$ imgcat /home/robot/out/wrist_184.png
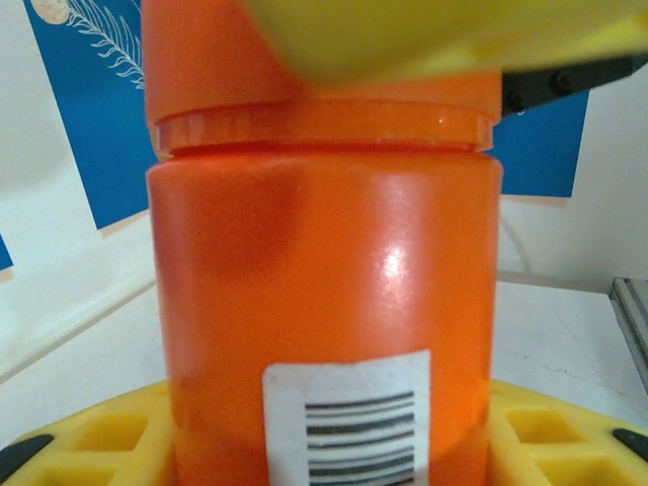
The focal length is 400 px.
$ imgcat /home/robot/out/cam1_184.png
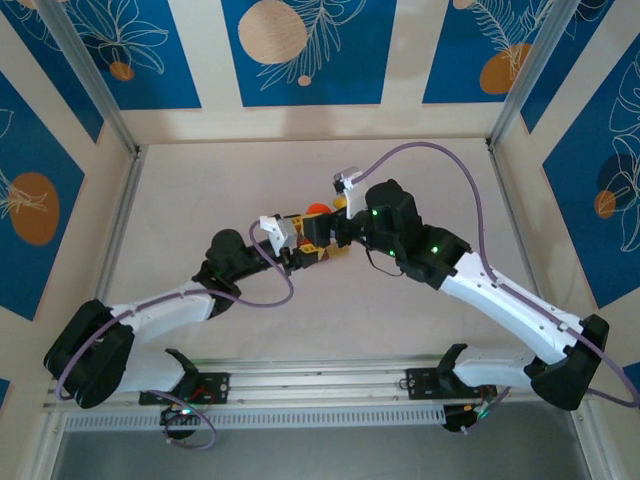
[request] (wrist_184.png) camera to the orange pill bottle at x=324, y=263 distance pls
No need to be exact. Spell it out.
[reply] Forty-seven millimetres.
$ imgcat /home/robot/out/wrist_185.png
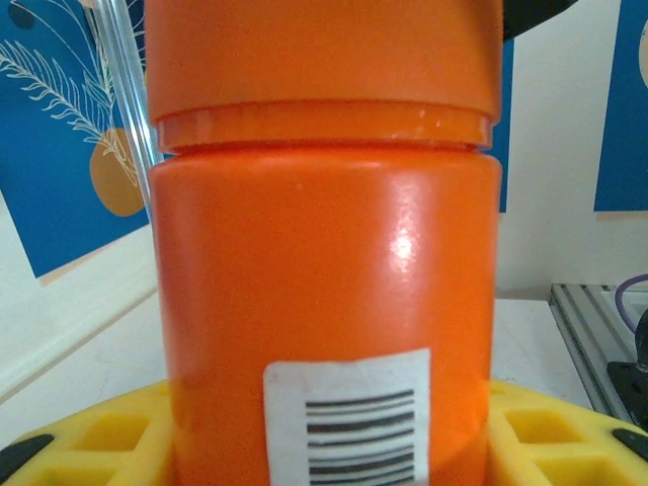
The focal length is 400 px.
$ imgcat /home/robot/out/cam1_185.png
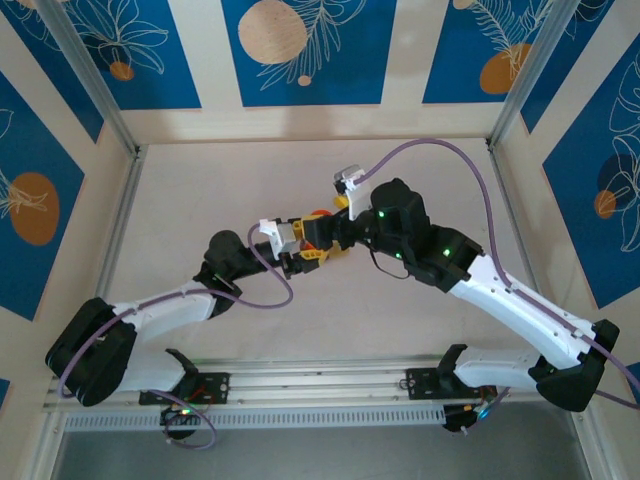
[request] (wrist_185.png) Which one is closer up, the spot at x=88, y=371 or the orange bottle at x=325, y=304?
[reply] The orange bottle at x=325, y=304.
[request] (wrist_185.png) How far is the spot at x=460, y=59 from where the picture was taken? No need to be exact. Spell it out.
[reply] Fifty-one millimetres.
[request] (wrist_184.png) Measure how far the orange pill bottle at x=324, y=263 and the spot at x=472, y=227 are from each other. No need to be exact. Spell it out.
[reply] Twenty-one millimetres.
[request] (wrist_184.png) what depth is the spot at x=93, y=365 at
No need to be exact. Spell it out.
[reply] Five hundred nine millimetres.
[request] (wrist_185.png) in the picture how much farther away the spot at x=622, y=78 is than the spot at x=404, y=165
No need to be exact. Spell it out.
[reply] Four hundred seventy-eight millimetres.
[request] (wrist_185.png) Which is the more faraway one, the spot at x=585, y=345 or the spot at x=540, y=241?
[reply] The spot at x=540, y=241.
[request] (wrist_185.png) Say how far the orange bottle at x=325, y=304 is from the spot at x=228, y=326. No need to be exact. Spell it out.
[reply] Thirteen millimetres.
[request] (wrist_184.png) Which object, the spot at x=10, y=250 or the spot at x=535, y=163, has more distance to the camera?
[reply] The spot at x=535, y=163.
